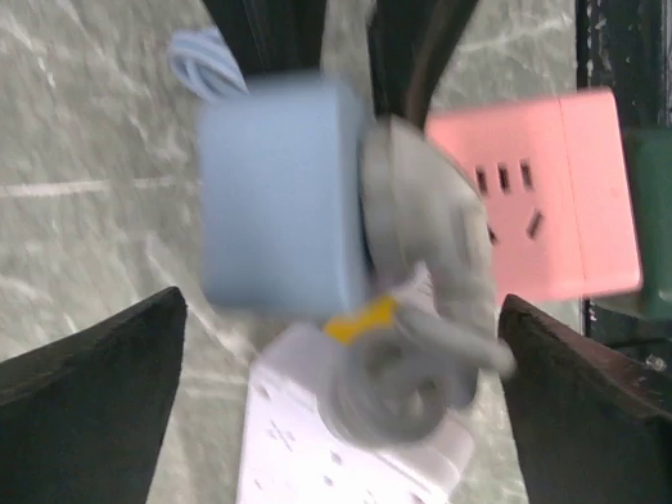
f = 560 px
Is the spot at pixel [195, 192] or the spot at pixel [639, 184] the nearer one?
spot at pixel [639, 184]

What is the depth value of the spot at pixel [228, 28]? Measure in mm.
120

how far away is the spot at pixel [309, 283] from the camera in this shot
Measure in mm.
94

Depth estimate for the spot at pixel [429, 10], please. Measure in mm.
102

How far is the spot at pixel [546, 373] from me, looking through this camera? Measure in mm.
107

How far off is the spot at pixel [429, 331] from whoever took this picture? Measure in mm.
104

